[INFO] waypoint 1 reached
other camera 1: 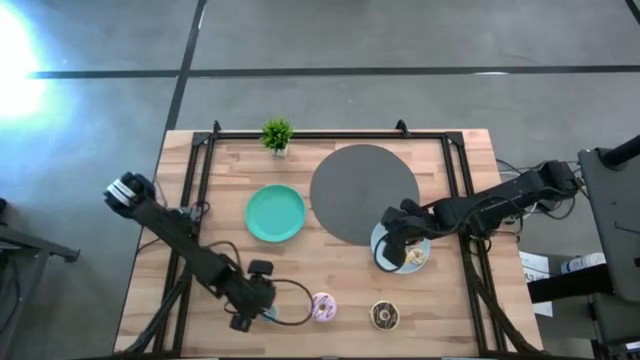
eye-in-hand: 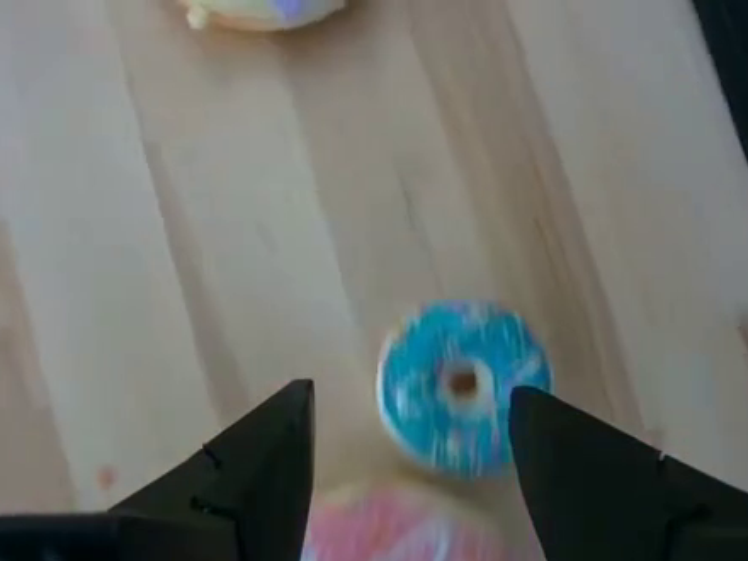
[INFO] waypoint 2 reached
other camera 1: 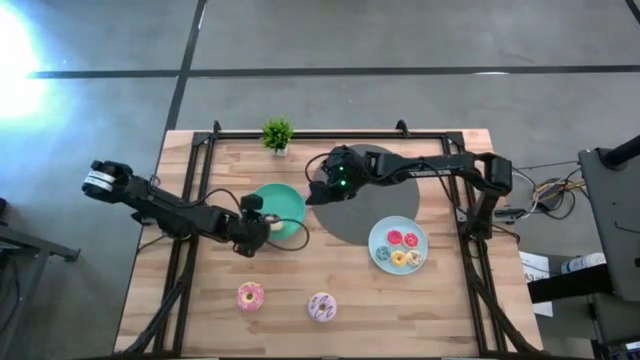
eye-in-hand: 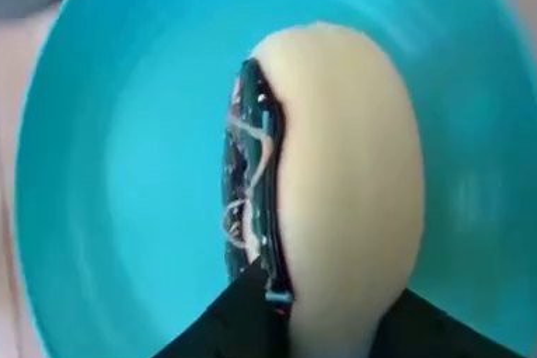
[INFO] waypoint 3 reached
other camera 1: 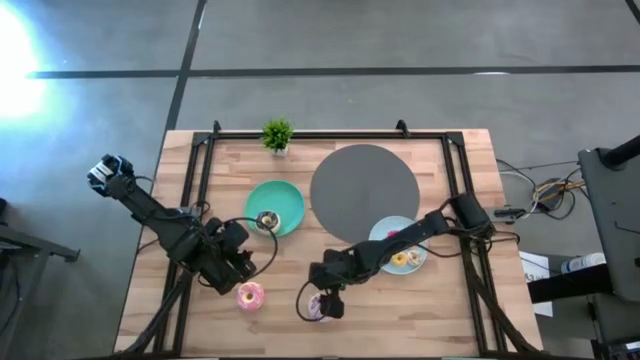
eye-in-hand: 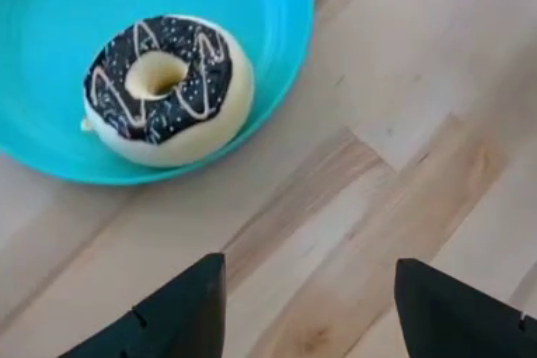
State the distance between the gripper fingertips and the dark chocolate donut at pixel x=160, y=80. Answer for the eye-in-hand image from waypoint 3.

I estimate 15.6 cm.

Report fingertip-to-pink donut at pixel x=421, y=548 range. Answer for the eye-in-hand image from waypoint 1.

Estimated at 6.4 cm.

